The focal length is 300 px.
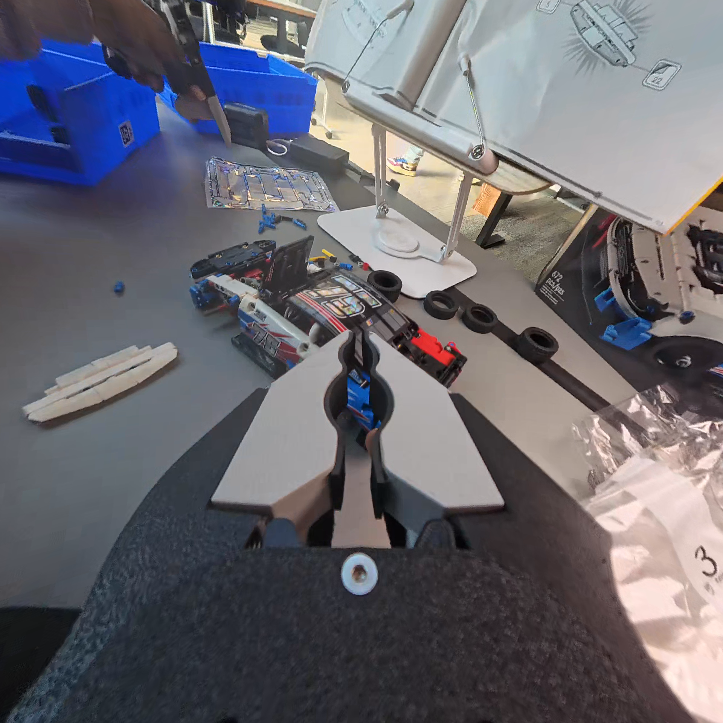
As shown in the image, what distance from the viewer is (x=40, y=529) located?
17.7 cm

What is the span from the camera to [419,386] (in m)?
0.097

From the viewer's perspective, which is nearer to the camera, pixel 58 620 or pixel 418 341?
pixel 58 620

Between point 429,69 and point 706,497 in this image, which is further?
point 429,69

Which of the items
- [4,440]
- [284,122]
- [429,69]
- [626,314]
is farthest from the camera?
[284,122]

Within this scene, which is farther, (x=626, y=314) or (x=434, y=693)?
(x=626, y=314)

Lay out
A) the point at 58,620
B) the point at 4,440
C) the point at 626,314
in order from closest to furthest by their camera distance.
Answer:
the point at 58,620 → the point at 4,440 → the point at 626,314

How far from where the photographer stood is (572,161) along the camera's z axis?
257 millimetres

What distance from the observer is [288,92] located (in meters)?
0.644

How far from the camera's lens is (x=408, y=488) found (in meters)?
0.067

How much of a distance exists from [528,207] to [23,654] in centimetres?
355.3

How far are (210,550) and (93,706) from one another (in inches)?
0.82

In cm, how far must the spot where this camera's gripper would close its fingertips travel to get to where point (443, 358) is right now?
13.6

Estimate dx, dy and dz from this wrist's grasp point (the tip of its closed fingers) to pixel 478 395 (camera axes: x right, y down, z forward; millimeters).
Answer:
(120, 50, 158)

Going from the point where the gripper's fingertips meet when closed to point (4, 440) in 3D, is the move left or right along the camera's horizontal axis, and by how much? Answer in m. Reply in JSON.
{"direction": "left", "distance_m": 0.237}

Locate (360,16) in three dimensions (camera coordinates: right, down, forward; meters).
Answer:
(-0.001, -0.385, 0.338)

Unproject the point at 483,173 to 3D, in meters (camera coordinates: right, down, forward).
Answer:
(0.120, -0.186, 0.300)

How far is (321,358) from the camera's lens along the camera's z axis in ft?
0.365

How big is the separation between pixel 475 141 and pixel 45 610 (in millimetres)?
441

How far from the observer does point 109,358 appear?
0.821 ft

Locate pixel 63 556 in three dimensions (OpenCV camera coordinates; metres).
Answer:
(-0.168, 0.110, 0.172)

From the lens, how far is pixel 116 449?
0.212m

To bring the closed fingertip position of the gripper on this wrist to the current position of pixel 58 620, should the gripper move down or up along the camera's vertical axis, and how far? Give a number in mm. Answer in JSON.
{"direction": "down", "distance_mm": 139}

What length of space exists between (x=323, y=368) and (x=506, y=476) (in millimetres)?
64

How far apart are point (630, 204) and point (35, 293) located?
0.522 metres

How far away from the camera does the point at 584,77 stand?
24.4cm

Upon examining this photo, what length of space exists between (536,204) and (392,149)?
152.7 cm
